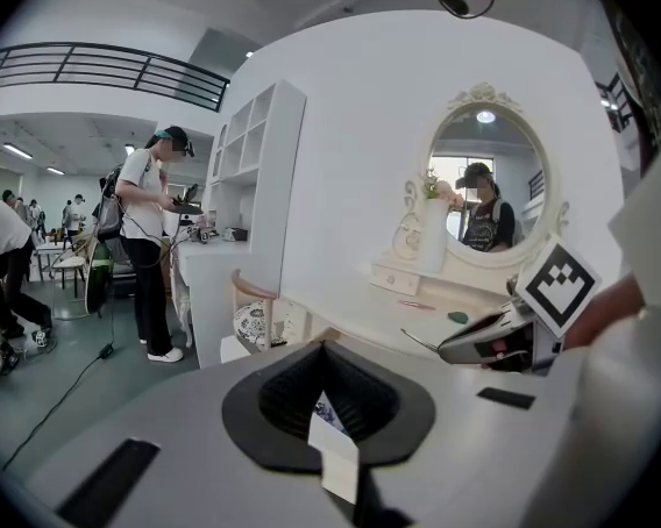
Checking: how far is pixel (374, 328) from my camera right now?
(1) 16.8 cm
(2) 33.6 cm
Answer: 2
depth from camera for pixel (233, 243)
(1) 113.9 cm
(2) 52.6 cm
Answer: 1
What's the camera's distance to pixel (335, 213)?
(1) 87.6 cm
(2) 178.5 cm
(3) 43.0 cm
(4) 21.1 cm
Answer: 1
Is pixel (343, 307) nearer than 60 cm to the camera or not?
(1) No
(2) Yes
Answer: 2
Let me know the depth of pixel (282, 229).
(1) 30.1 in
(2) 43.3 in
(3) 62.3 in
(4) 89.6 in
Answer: 2
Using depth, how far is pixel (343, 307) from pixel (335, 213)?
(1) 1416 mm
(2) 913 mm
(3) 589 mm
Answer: 3
